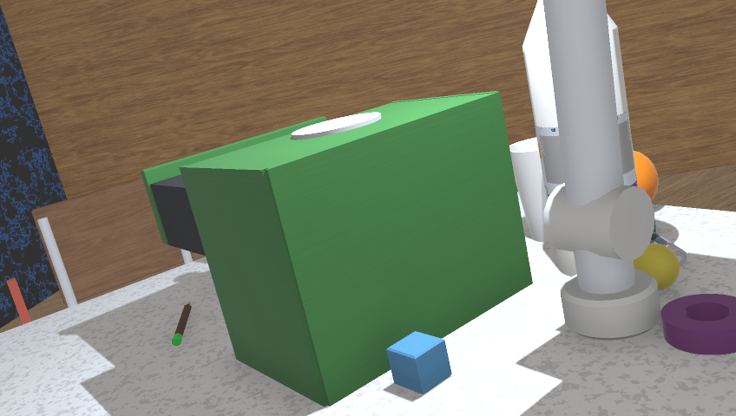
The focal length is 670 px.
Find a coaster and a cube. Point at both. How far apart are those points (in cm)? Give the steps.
Coaster: at (336, 126), depth ≈ 61.9 cm
Cube: at (419, 361), depth ≈ 51.2 cm
Gap across the image ≈ 20.7 cm
Depth gap = 61.9 - 51.2 = 10.7 cm
Straight-line distance = √(gap across the image² + depth gap²) = √(20.7² + 10.7²) = 23.3 cm
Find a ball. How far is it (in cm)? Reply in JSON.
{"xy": [659, 264], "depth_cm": 57.9}
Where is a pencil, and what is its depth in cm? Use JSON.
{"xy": [181, 325], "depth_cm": 75.8}
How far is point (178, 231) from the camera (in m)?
0.705
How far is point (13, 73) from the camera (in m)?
4.264
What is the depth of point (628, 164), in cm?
63.3
